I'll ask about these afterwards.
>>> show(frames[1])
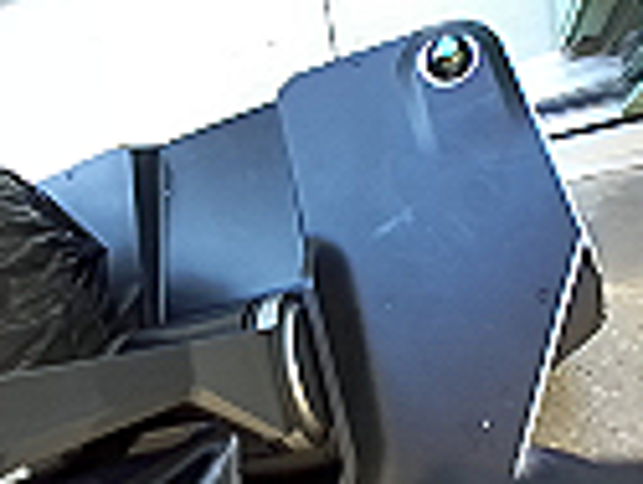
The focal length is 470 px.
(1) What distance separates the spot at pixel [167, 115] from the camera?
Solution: 84.9 centimeters.
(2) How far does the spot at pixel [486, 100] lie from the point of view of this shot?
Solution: 43.0 centimeters.
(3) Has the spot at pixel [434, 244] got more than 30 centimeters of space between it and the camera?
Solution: Yes.
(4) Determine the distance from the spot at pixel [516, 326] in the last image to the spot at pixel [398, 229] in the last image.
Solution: 12.9 centimeters.
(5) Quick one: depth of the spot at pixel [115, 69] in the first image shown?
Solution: 89.6 centimeters.
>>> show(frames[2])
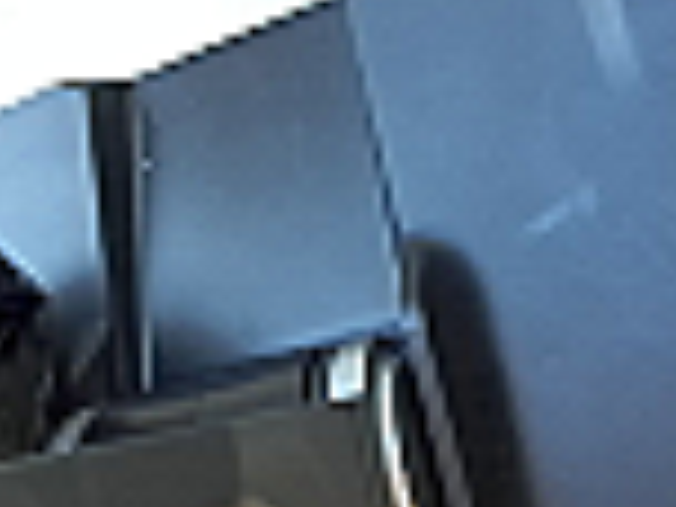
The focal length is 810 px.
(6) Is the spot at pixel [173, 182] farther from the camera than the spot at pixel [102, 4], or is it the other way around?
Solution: The spot at pixel [102, 4].
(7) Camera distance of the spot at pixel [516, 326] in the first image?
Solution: 38.3 centimeters.
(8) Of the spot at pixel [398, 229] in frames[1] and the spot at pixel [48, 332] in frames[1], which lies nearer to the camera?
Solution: The spot at pixel [48, 332] in frames[1].
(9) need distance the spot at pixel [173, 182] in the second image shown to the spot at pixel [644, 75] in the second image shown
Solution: 30.1 centimeters.
